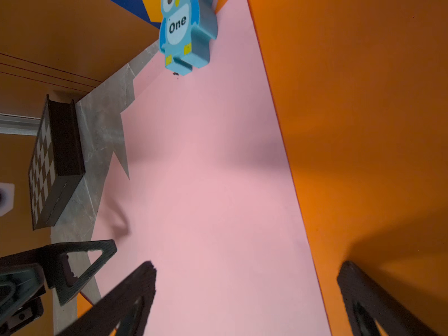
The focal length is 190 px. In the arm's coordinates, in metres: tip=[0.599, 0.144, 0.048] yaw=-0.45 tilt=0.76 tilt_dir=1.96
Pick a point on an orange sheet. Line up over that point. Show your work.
Orange sheet: at (406, 131)
Spot straight below the gripper: (279, 248)
Error right in the picture ~ 0.064 m
Error up in the picture ~ 0.065 m
Picture right, in the arm's axes = (cos(yaw), sin(yaw)) = (cos(-0.45), sin(-0.45)) = (0.900, -0.435)
Picture up, in the arm's axes = (-sin(yaw), cos(yaw)) = (0.435, 0.900)
Move = error right * picture right + error up * picture up = 0.064 * (0.900, -0.435) + 0.065 * (0.435, 0.900) = (0.086, 0.031) m
Goal = tip + move = (0.599, 0.144) + (0.086, 0.031) = (0.685, 0.175) m
Length of the move = sqrt(0.086**2 + 0.031**2) = 0.091 m
Lined up before moving (within 0.02 m)? 0.091 >= 0.02, so no
